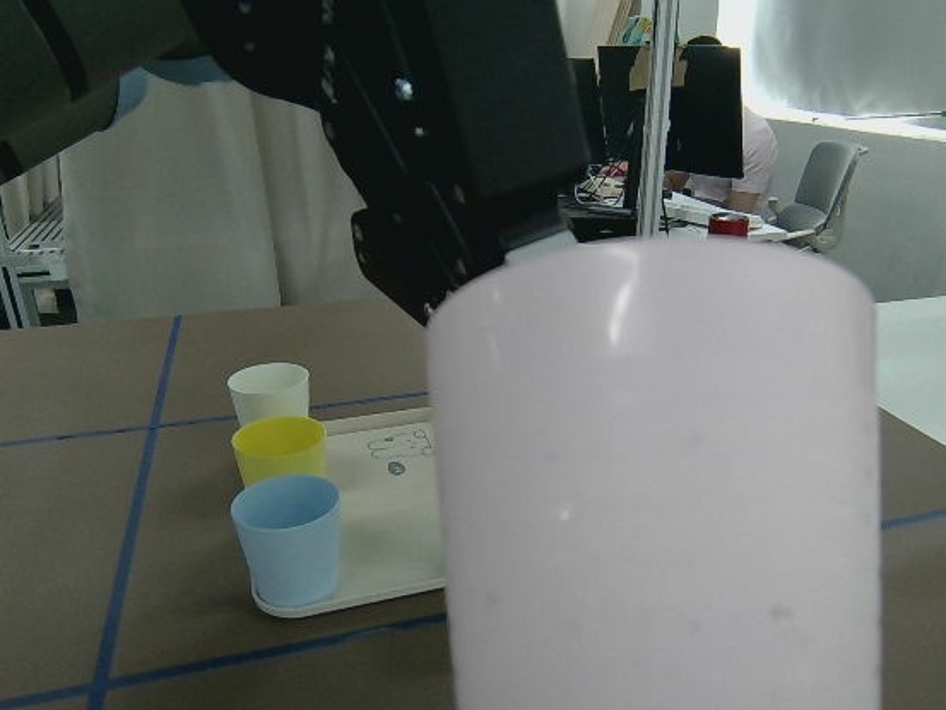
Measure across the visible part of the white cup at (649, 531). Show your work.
Physical size: about 7.9 cm
Edge pixels: (447, 535), (878, 527)
Size in pixels = sqrt((878 - 447)^2 + (535 - 527)^2) = 431 px
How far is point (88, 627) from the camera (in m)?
0.579
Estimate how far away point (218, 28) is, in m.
0.214
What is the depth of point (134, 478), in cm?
77.4
